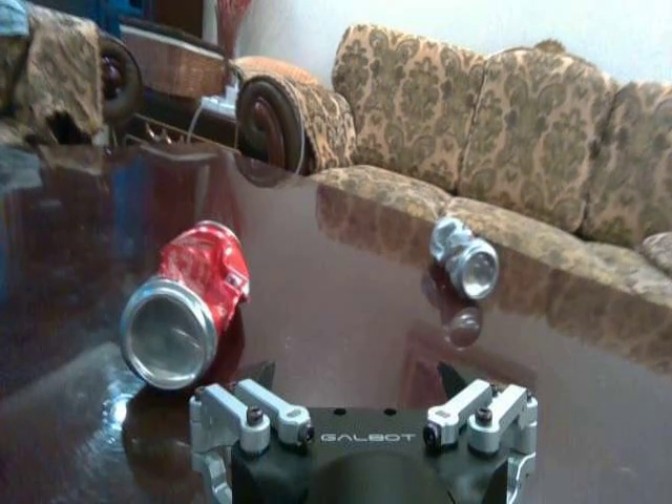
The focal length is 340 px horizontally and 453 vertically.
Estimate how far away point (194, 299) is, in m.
0.198
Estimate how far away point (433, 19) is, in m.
1.867
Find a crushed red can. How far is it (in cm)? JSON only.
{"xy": [175, 317], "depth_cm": 19.6}
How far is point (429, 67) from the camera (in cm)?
164.7
